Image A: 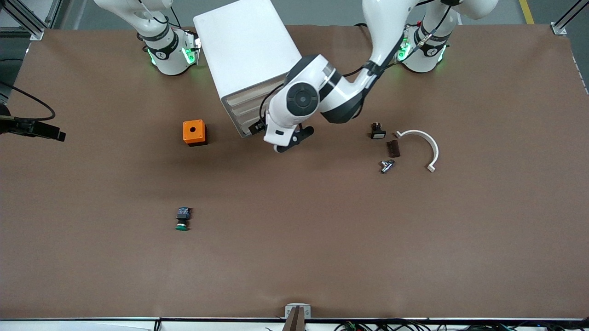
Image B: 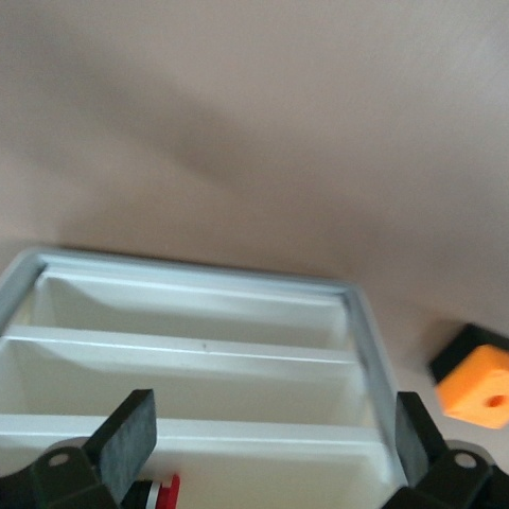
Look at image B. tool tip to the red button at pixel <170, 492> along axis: 0.073 meters
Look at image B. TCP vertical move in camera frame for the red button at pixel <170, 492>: Down
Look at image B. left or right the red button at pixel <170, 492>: Left
